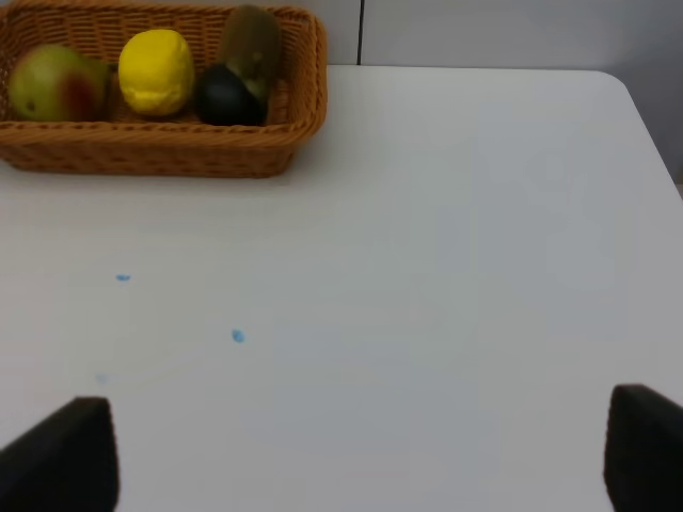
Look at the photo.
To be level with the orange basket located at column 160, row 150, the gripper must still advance 0.403m.
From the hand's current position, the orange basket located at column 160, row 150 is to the left.
